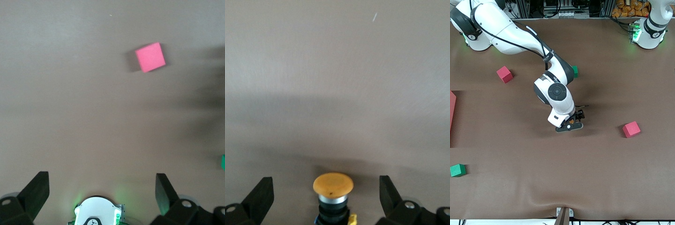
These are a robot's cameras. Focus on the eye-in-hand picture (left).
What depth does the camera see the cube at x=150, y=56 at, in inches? 18.5 inches from the camera.
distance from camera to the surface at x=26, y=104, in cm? 59.5 centimetres, roughly.
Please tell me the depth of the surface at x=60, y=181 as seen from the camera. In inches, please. That's 27.4 inches.
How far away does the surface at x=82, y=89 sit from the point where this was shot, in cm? Estimated at 56.7 centimetres.
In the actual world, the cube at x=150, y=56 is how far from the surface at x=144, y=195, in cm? 52.1 centimetres or so.
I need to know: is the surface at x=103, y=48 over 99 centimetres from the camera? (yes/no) no
